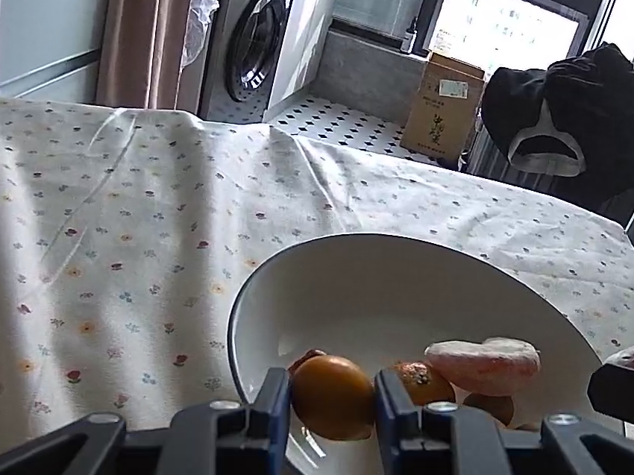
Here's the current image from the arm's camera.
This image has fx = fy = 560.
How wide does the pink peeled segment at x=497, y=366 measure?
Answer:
About 0.9 inches.
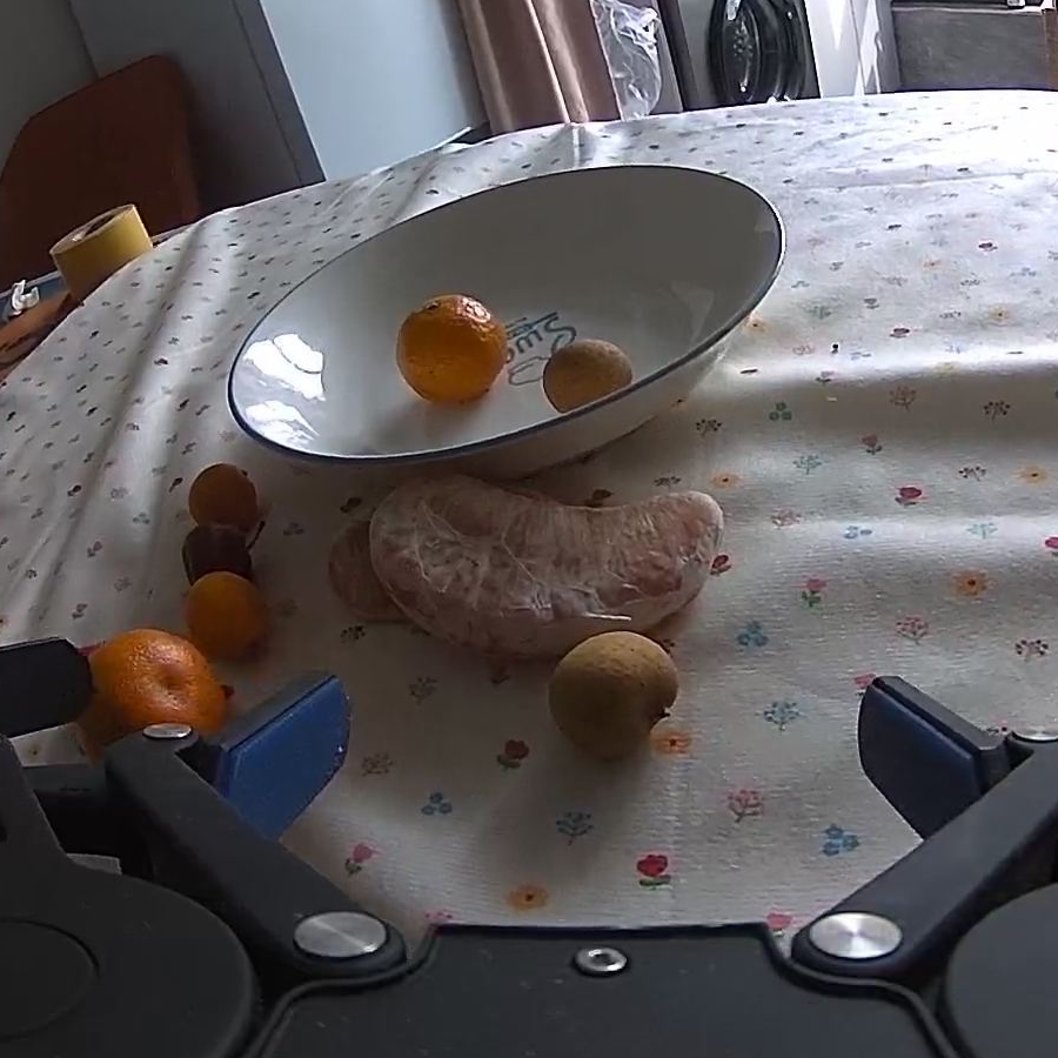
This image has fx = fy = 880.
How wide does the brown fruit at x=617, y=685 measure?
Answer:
About 0.9 inches.
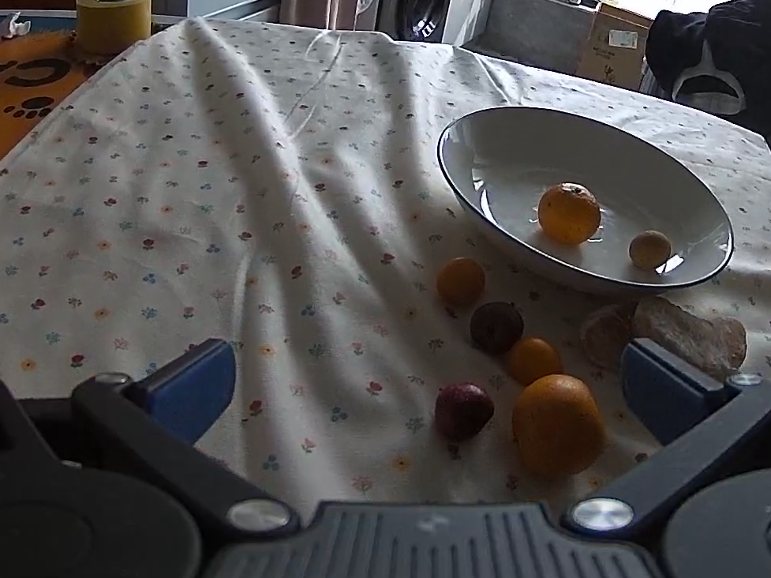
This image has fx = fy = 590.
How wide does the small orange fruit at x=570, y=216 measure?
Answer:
About 1.5 inches.
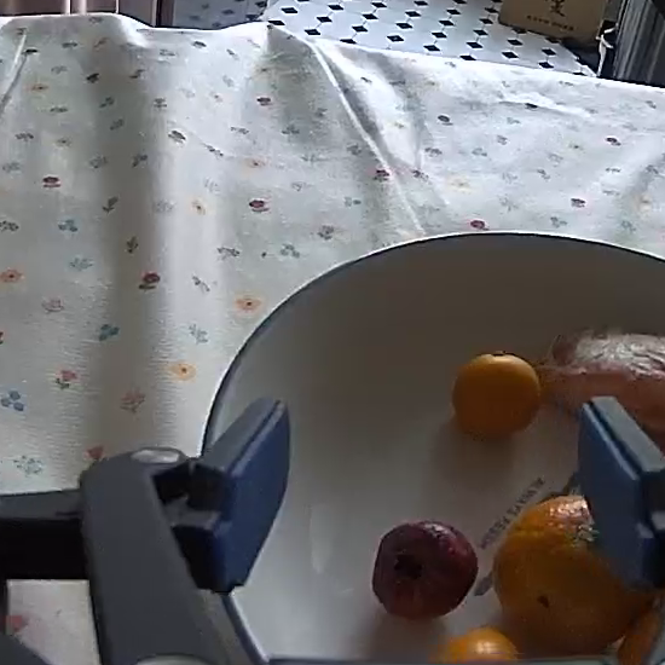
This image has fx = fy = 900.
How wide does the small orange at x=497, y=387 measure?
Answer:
About 1.0 inches.
